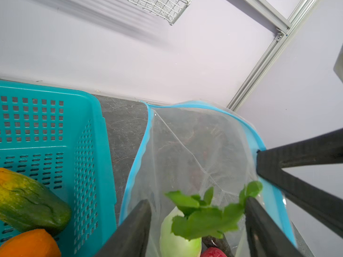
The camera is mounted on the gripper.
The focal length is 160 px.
1. quick check: the orange-green mango at (19, 200) left or right of the tool tip
Reply in plain English.
The lateral correction needed for the orange-green mango at (19, 200) is to the left.
2. What's the camera depth reading for the orange-green mango at (19, 200), in cm? Reply in plain English.
Looking through the camera, the orange-green mango at (19, 200) is about 19.1 cm away.
